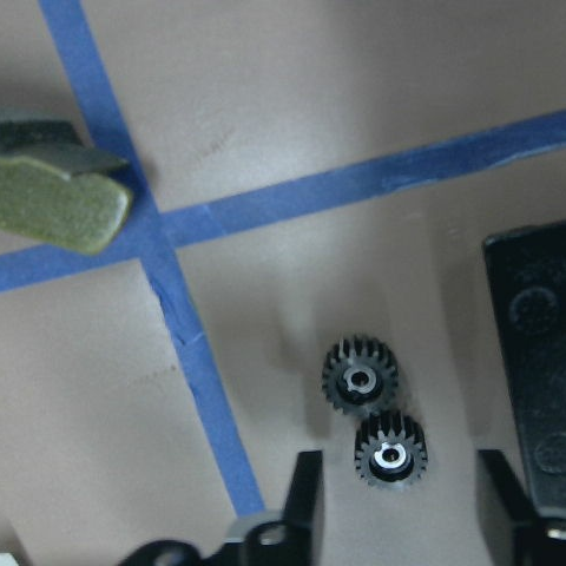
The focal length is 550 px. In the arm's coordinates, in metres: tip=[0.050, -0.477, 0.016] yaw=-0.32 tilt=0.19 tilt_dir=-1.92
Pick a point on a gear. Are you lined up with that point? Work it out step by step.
Gear: pixel (392, 448)
Where the gripper would land: (398, 476)
Gap right in the image ≈ -0.002 m
Gap up in the image ≈ 0.008 m
Image right, in the arm's axes = (cos(yaw), sin(yaw)) = (cos(-0.32), sin(-0.32)) = (0.949, -0.315)
Image up, in the arm's axes = (-sin(yaw), cos(yaw)) = (0.315, 0.949)
Move = gap right × image right + gap up × image up = -0.002 × (0.949, -0.315) + 0.008 × (0.315, 0.949) = (0.001, 0.008) m
New position = tip + move = (0.050, -0.477) + (0.001, 0.008) = (0.051, -0.469) m
Length of the move = √(0.001² + 0.008²) = 0.008 m
Lined up (within 0.02 m)? 0.008 < 0.02, so yes
